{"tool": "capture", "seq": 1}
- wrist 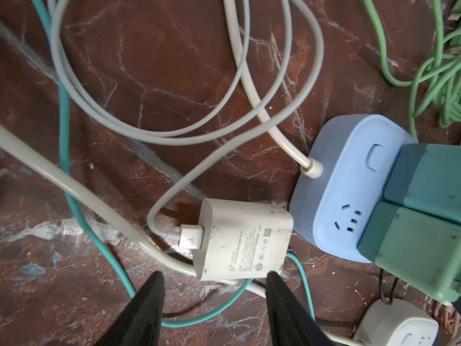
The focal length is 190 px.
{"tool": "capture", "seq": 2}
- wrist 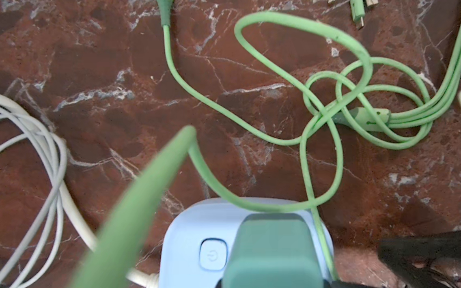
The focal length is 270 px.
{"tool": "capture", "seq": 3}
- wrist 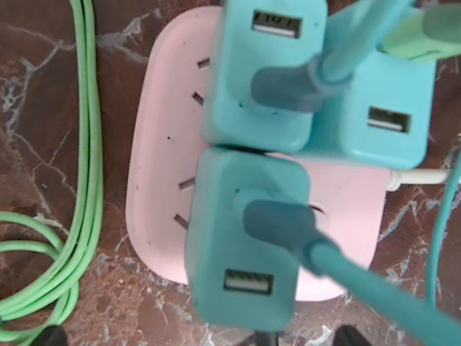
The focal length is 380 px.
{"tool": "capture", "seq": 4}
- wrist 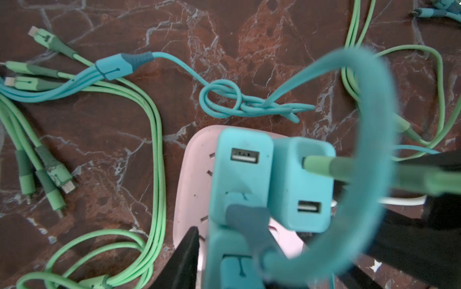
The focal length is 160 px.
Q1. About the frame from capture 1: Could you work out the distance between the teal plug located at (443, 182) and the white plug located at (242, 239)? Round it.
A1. 12 cm.

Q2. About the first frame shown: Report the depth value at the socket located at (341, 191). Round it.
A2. 14 cm.

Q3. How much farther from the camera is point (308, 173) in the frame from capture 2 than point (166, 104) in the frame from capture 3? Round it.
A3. 4 cm.

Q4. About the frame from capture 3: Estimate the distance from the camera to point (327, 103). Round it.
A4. 10 cm.

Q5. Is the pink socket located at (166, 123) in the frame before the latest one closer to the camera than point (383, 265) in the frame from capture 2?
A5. Yes.

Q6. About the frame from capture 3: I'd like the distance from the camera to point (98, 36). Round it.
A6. 16 cm.

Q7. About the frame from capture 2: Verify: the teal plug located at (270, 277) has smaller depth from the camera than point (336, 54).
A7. Yes.

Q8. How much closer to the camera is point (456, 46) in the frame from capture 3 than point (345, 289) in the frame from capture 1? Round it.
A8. 14 cm.

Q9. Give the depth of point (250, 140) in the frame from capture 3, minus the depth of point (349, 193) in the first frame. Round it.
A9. -5 cm.

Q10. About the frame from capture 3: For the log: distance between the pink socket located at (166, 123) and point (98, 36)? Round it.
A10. 6 cm.

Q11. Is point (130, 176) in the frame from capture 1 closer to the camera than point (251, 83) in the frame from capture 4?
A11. Yes.

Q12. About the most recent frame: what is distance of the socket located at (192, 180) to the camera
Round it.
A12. 11 cm.

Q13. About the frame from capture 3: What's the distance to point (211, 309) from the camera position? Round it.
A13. 10 cm.

